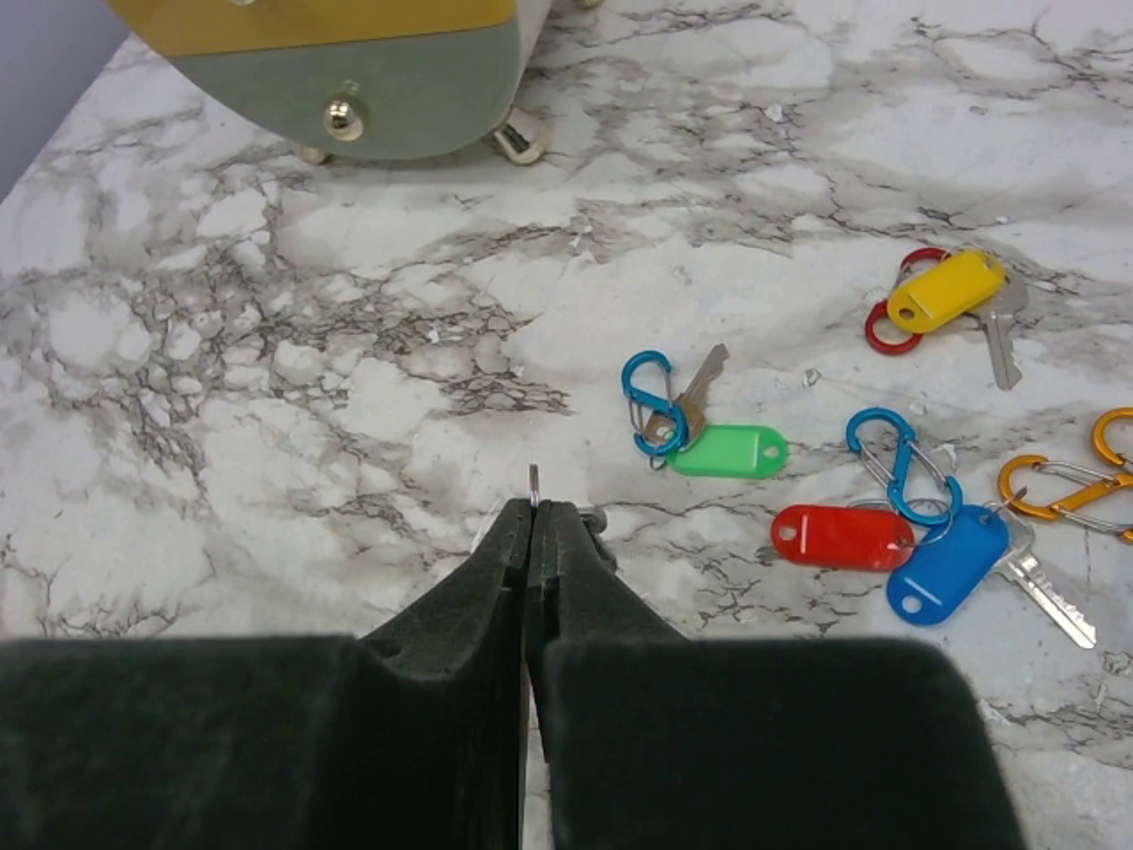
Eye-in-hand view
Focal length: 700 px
Would a line sliding down from the top of the photo reach the silver metal key near (x=997, y=314) before the blue clip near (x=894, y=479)?
yes

Looking at this photo directly, which side of the picture is the blue clip on, right or left?
right

A guess about which side of the silver metal key near (x=997, y=314) the green tag near (x=730, y=450) is on turned out correct. Which side was guessed, right or left?
left

Assuming grippers parked at each side edge of the image and the closer one picks things up, will the right gripper pick up the silver metal key near (x=997, y=314)?
yes

If I pad the canvas so the blue clip ends up centred, which side needs the extra padding, right or left?
right

